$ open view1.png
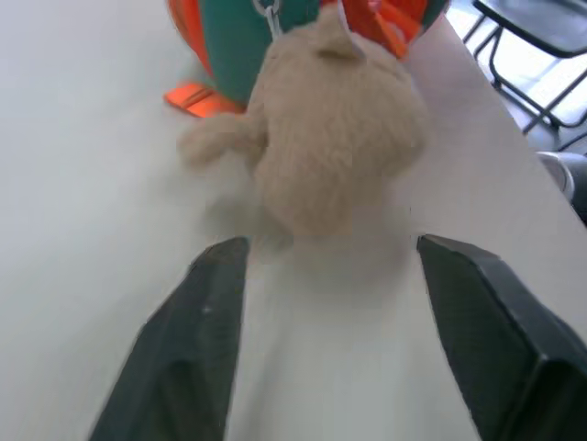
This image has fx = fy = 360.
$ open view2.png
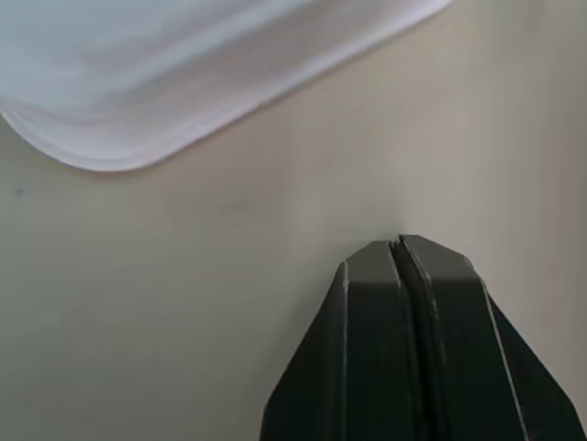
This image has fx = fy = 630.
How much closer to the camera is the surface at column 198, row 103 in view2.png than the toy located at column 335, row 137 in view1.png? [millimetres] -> 31 millimeters
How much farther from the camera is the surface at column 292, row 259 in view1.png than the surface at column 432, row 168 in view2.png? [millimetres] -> 50 millimeters
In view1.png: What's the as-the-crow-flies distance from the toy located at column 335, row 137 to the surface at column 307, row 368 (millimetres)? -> 84 millimeters
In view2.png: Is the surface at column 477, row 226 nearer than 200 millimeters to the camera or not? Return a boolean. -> true
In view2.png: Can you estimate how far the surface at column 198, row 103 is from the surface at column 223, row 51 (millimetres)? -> 10 millimeters
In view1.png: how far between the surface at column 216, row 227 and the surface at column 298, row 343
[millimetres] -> 62 millimeters
